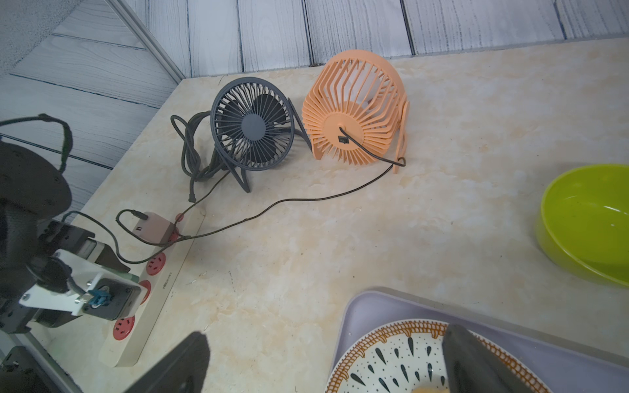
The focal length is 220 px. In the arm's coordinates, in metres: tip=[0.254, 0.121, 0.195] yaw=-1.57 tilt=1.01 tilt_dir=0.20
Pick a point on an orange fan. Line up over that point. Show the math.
Orange fan: pixel (353, 108)
Where the gripper would land: (362, 342)
Gap right in the image ≈ 0.021 m (as if seen from straight overhead; perspective puts the point's pixel left of the landing spot)
Gap up in the image ≈ 0.249 m
Image right, in the arm's axes = (cos(yaw), sin(yaw)) = (cos(-1.57), sin(-1.57)) = (0.001, -1.000)
Image up, in the arm's axes = (-sin(yaw), cos(yaw)) = (1.000, 0.001)
Move = gap right × image right + gap up × image up = 0.021 × (0.001, -1.000) + 0.249 × (1.000, 0.001) = (0.249, -0.021) m
Goal = tip + move = (0.254, 0.121) + (0.249, -0.021) = (0.503, 0.100) m
Length of the move = √(0.249² + (-0.021)²) = 0.250 m
Already lined up (within 0.02 m)? 0.250 ≥ 0.02, so no
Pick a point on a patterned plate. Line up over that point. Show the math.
Patterned plate: pixel (391, 361)
Where the gripper would land: (362, 342)
Gap right in the image ≈ 0.024 m
Gap up in the image ≈ -0.014 m
Image right, in the arm's axes = (cos(yaw), sin(yaw)) = (cos(-1.57), sin(-1.57)) = (0.001, -1.000)
Image up, in the arm's axes = (-sin(yaw), cos(yaw)) = (1.000, 0.001)
Move = gap right × image right + gap up × image up = 0.024 × (0.001, -1.000) + (-0.014) × (1.000, 0.001) = (-0.014, -0.024) m
Goal = tip + move = (0.254, 0.121) + (-0.014, -0.024) = (0.240, 0.097) m
Length of the move = √((-0.014)² + (-0.024)²) = 0.028 m
Already lined up (within 0.02 m)? 0.028 ≥ 0.02, so no
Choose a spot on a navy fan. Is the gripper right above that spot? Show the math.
Navy fan: pixel (251, 123)
Where the gripper would land: (362, 342)
Gap right in the image ≈ -0.138 m
Gap up in the image ≈ 0.281 m
Image right, in the arm's axes = (cos(yaw), sin(yaw)) = (cos(-1.57), sin(-1.57)) = (0.001, -1.000)
Image up, in the arm's axes = (-sin(yaw), cos(yaw)) = (1.000, 0.001)
Move = gap right × image right + gap up × image up = -0.138 × (0.001, -1.000) + 0.281 × (1.000, 0.001) = (0.281, 0.138) m
Goal = tip + move = (0.254, 0.121) + (0.281, 0.138) = (0.535, 0.259) m
Length of the move = √(0.281² + 0.138²) = 0.313 m
Lined up (within 0.02 m)? 0.313 ≥ 0.02, so no
